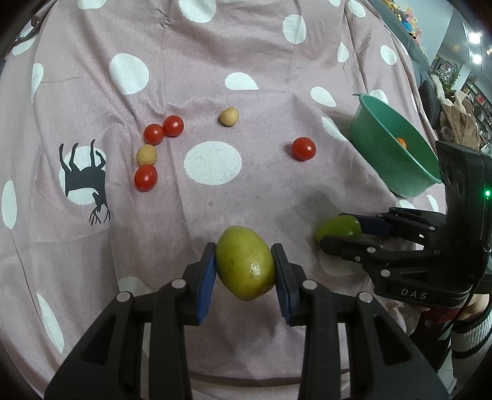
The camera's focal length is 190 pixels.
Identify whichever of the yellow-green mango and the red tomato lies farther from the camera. The red tomato.
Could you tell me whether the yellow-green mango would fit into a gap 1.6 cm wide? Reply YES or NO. NO.
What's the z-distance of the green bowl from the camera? 19.6 cm.
